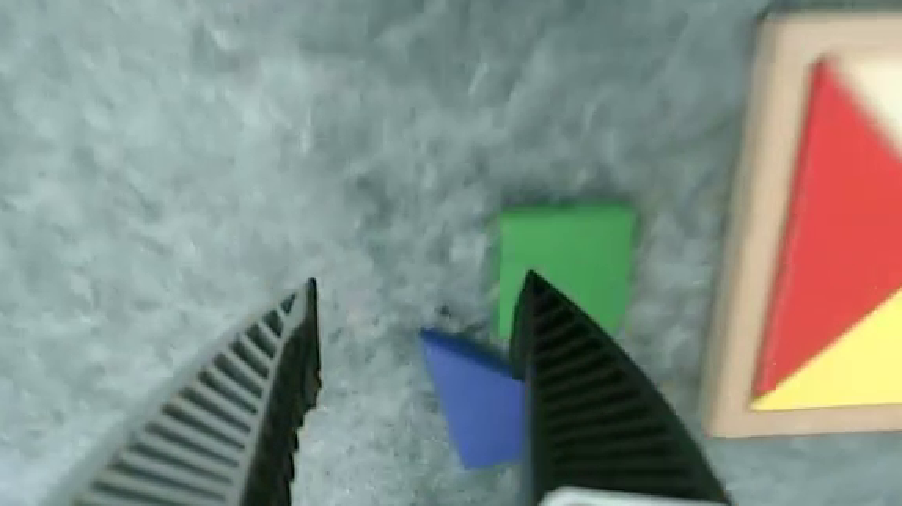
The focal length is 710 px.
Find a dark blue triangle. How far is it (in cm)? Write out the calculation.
Position in the image: (476, 393)
Edges: (462, 336), (504, 463)
Span in pixels = √((504 - 462)² + (463 - 336)²) = 134 px
Actual span ≈ 4.0 cm
Depth = focal length × actual span / span in pixels = 710 × 4.0 / 134 = 21.2 cm
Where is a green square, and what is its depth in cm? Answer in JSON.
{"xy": [564, 263], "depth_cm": 18.6}
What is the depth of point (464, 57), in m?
0.178
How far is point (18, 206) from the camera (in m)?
0.188
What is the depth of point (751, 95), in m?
0.182
